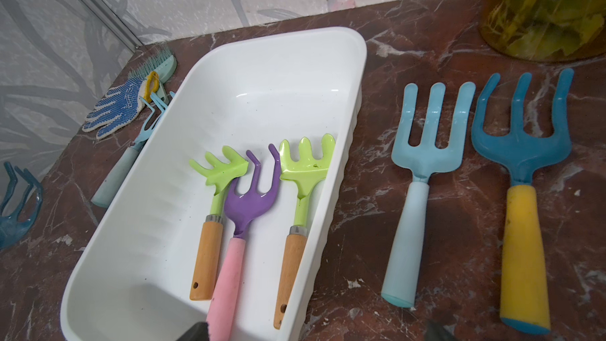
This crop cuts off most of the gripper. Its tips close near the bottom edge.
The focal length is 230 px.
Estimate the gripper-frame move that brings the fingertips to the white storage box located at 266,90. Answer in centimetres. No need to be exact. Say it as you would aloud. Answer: left: eight centimetres, up: eight centimetres and forward: thirty-one centimetres
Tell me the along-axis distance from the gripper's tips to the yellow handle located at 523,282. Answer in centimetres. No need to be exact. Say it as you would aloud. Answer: six centimetres
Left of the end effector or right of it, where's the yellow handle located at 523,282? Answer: right
